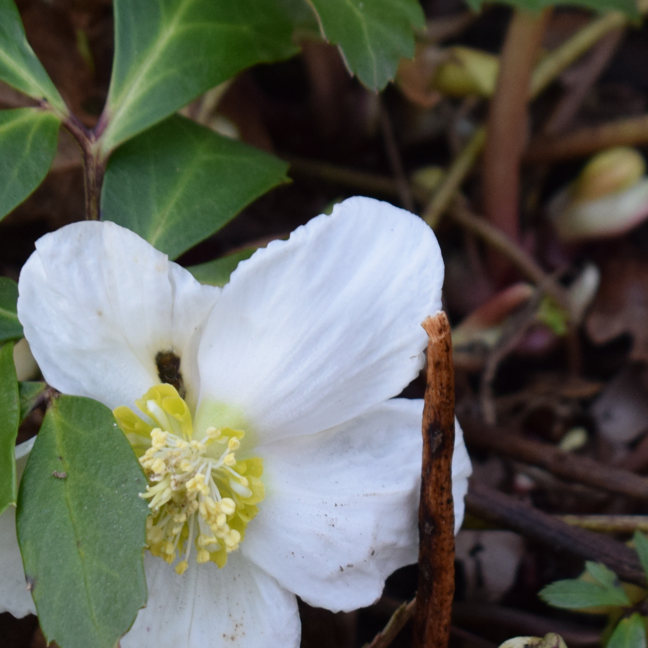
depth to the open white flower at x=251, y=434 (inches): 10
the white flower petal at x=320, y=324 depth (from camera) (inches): 9
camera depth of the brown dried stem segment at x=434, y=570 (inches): 10
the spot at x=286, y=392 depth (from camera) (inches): 10
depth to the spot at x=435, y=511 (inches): 9
